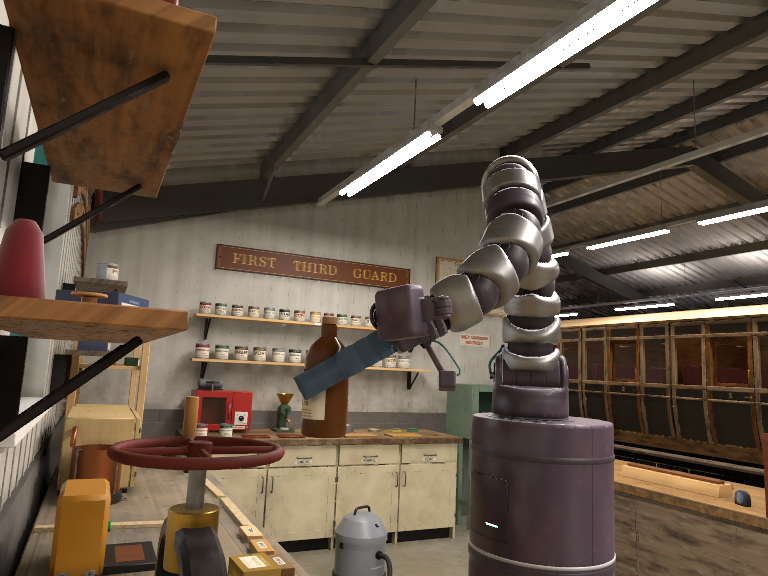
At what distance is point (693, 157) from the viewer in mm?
5108

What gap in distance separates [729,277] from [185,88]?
13.311m

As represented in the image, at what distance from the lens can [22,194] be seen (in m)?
1.164

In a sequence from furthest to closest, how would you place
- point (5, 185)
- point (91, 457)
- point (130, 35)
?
point (91, 457), point (5, 185), point (130, 35)

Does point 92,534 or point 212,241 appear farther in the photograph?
point 212,241

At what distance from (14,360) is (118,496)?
4.254 ft

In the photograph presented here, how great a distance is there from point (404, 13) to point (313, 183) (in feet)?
9.098

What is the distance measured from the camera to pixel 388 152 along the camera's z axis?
4102mm

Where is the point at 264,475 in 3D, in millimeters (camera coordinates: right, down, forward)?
(-884, 1387, 4304)

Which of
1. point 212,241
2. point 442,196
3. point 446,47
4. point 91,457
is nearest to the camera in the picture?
point 91,457

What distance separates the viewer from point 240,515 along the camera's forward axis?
205.7 centimetres

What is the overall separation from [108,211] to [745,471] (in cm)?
766.7

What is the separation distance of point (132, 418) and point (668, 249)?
11.341 m

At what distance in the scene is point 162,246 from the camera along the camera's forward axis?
484.1cm

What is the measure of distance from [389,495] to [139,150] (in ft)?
13.654

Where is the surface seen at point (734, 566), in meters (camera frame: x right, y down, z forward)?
(1.553, 1.234, 2.578)

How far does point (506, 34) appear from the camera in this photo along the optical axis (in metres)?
3.507

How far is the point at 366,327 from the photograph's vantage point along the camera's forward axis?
5306 millimetres

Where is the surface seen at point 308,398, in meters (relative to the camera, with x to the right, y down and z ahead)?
(-0.105, 0.153, 0.806)

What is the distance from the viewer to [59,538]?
1418 millimetres

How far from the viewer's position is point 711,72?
516.7 centimetres

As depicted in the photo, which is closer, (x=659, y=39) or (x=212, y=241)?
(x=659, y=39)
